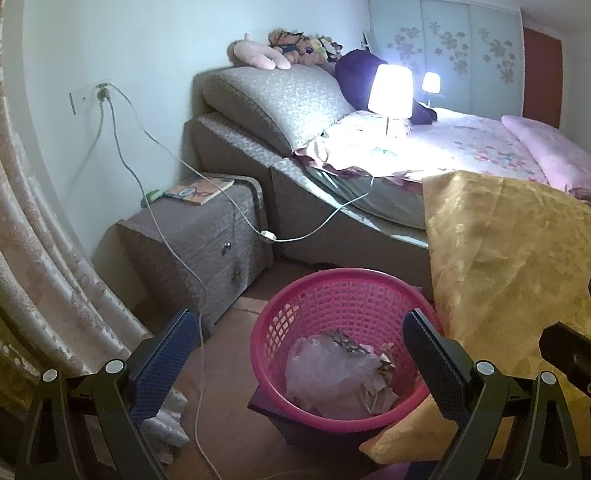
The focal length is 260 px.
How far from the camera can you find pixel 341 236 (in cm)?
96.2

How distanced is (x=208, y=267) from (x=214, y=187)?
31.1cm

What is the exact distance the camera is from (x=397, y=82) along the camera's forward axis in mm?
739

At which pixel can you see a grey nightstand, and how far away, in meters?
(201,248), 0.796 meters

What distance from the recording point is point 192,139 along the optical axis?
1.05 meters

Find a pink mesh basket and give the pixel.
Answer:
(299, 298)

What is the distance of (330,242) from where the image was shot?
1.00 meters

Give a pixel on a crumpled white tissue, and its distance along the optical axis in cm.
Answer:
(168, 420), 56.2 cm

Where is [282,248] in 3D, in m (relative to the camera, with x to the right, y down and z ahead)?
(-0.056, 0.036, 1.159)

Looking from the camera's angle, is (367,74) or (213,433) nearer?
(213,433)

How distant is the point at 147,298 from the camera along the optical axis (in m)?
1.00

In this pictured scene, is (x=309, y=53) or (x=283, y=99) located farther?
(x=309, y=53)

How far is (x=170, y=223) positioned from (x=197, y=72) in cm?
72.9

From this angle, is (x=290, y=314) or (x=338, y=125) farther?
(x=338, y=125)

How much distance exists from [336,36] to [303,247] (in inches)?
86.57

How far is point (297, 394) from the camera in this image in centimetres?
27.3

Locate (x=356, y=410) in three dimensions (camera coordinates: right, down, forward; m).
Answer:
(0.076, 0.213, 0.274)

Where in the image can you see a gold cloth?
(525, 264)

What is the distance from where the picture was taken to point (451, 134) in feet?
3.99

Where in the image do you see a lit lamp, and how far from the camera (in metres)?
(388,94), 0.768 metres

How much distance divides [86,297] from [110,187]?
473 mm

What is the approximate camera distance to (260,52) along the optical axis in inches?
42.58
